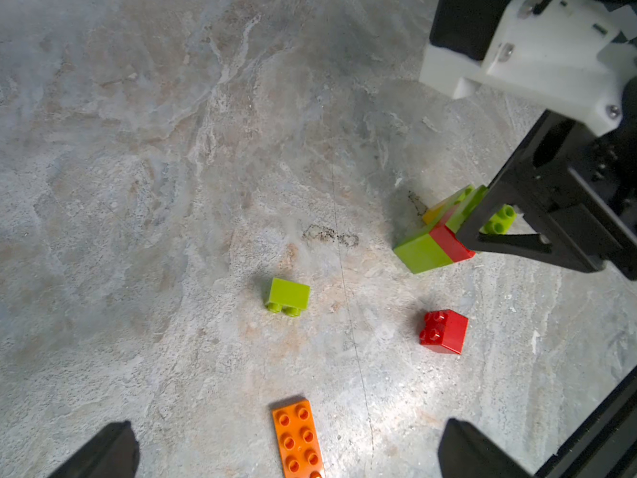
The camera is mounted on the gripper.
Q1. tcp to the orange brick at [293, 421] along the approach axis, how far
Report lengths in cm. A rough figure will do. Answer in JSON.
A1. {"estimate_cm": 11}

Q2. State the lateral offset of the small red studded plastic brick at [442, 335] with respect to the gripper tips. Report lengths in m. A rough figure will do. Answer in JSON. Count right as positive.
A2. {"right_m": 0.14}

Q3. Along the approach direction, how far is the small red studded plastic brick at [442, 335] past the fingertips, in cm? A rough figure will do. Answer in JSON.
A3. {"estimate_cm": 16}

